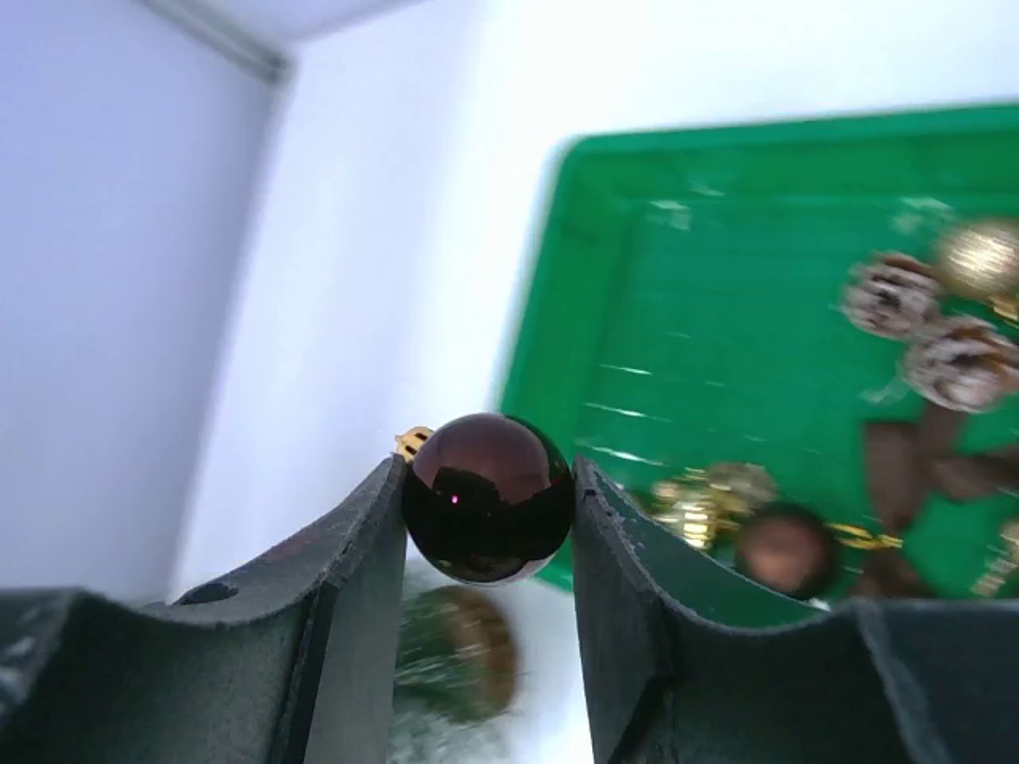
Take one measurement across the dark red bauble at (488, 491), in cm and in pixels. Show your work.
True size: about 3.5 cm
Edge pixels: (488, 414), (488, 584)
Size in pixels = 584 - 414 = 170 px
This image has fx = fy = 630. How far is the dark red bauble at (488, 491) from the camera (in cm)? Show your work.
Depth = focal length * true size / size in pixels = 630 * 3.5 / 170 = 13.0 cm
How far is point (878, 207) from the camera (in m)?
0.315
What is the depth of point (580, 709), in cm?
6.4
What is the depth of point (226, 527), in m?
0.597
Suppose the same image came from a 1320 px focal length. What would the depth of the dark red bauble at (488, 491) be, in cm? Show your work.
Depth = focal length * true size / size in pixels = 1320 * 3.5 / 170 = 27.2 cm
